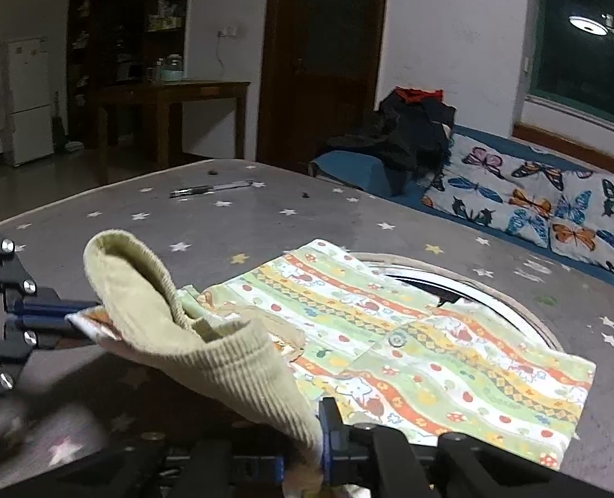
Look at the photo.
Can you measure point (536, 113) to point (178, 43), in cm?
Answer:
279.9 centimeters.
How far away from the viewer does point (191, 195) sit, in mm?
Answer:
628 millimeters.
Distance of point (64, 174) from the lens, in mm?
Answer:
3224 millimeters.
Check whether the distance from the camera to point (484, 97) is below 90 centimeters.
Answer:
No.
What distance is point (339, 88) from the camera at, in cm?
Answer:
242.7 centimeters.
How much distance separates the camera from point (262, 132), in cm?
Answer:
281.9 centimeters.
